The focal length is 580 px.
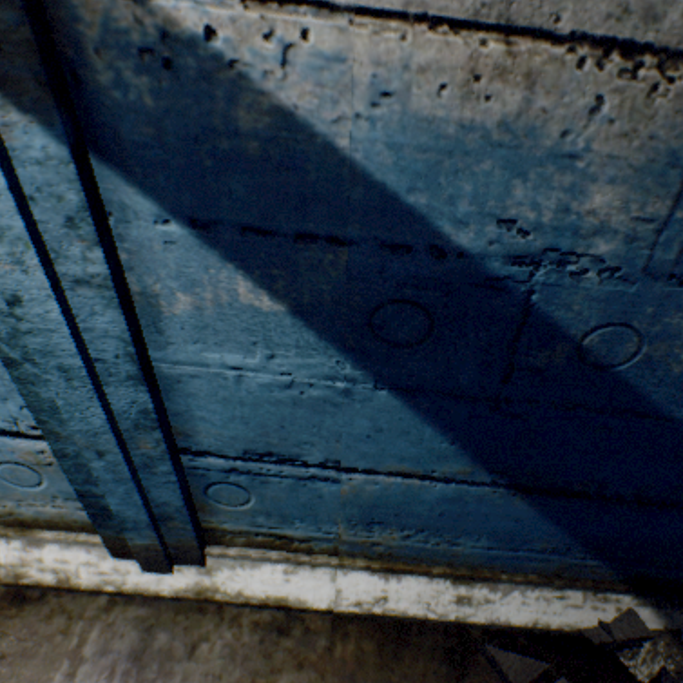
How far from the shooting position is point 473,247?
2.88ft

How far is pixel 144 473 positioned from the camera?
4.63 feet

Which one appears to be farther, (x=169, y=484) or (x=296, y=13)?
(x=169, y=484)

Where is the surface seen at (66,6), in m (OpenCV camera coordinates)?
(-0.32, -0.40, 0.73)

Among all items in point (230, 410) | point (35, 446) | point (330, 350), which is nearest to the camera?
point (330, 350)

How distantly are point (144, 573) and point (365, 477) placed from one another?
79 centimetres

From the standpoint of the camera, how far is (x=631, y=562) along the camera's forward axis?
1528 mm

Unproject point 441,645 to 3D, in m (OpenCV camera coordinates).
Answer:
(0.30, 0.87, 1.68)

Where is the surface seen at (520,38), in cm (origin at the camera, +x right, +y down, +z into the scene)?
(22, -36, 66)

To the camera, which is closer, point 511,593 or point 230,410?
point 230,410

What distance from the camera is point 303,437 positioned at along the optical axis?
1.30 m

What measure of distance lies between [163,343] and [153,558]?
0.82 m

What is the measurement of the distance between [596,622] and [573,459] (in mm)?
739

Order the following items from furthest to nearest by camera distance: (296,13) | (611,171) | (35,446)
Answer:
(35,446) > (611,171) > (296,13)

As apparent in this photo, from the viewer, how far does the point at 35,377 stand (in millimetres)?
1203

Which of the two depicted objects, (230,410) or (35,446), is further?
(35,446)

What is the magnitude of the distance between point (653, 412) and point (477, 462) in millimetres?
392

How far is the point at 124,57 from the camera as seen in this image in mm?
760

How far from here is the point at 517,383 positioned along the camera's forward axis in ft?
3.55

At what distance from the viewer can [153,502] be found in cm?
150

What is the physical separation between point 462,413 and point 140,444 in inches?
27.3

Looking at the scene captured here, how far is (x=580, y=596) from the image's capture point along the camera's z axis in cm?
164

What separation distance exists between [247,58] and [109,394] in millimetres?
734
